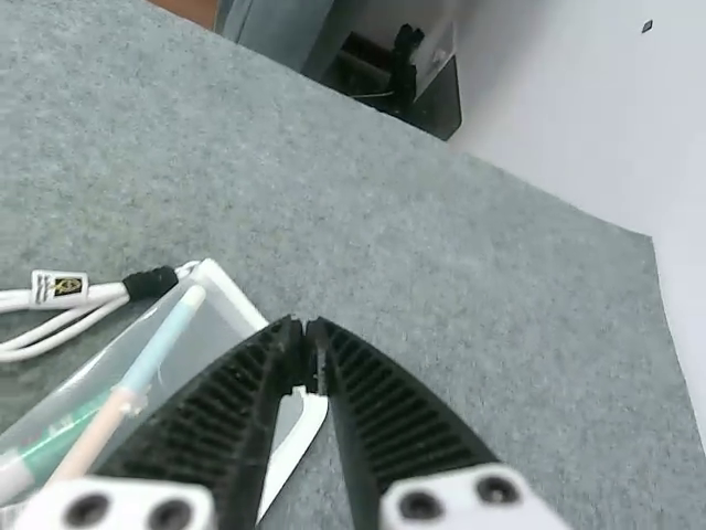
Query: Find the depth of the spot at (x=560, y=359).
(a) 38.3 centimetres
(b) 18.1 centimetres
(c) 26.3 centimetres
Result: (a)
Query: I need the actual distance from the spot at (x=212, y=199) to the spot at (x=560, y=359), not the on-screen one.
(a) 73.2 centimetres
(b) 28.2 centimetres
(c) 45.4 centimetres
(d) 117.9 centimetres
Result: (b)
Query: From the camera, how far is the spot at (x=488, y=416)?
(a) 17.2 centimetres
(b) 33.2 centimetres
Result: (b)
Query: Tell me the distance from the viewpoint to the spot at (x=468, y=330).
(a) 88.5 centimetres
(b) 138.7 centimetres
(c) 56.4 centimetres
(d) 36.0 centimetres
Result: (d)
